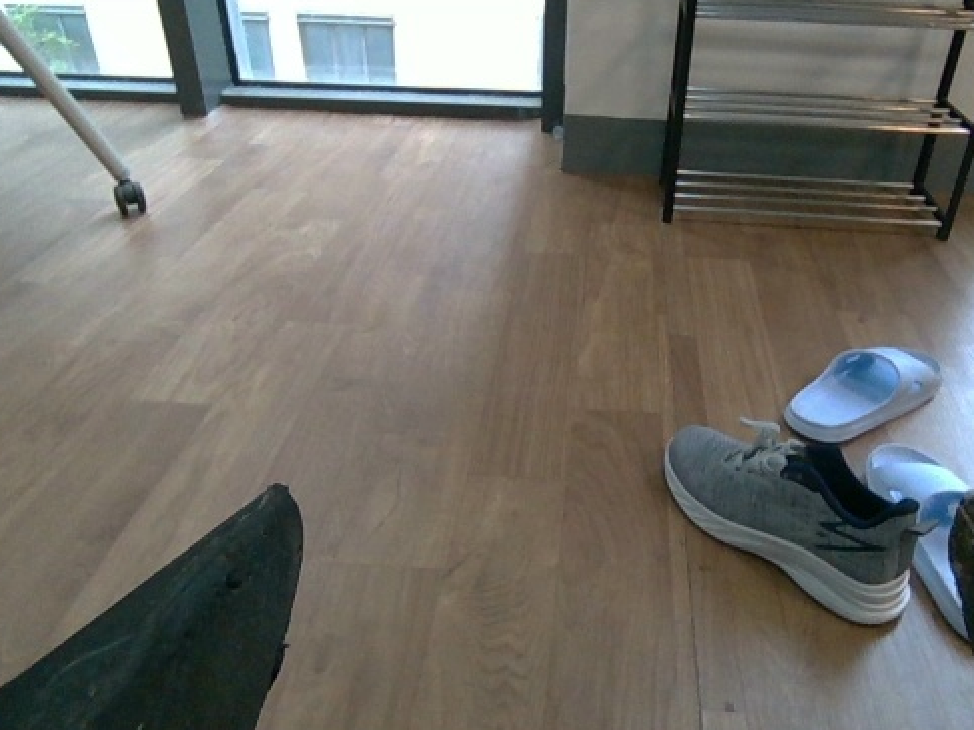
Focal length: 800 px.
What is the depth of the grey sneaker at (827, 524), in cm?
73.8
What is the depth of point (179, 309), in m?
1.11
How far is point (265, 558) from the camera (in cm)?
8.9
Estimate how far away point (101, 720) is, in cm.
6.6
